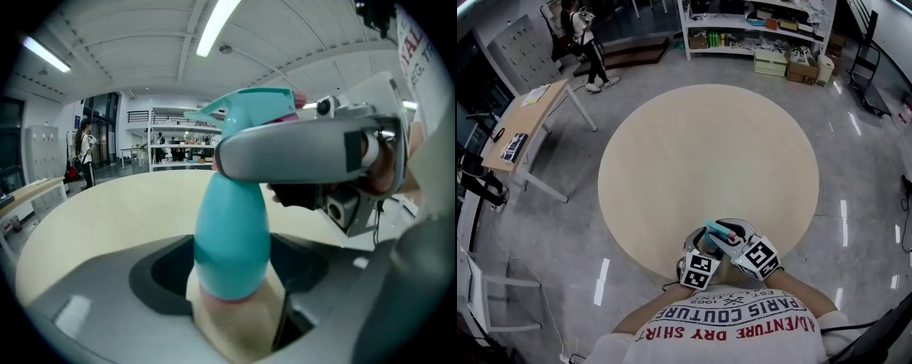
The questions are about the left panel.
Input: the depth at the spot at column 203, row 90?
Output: It's roughly 262.0 centimeters from the lens.
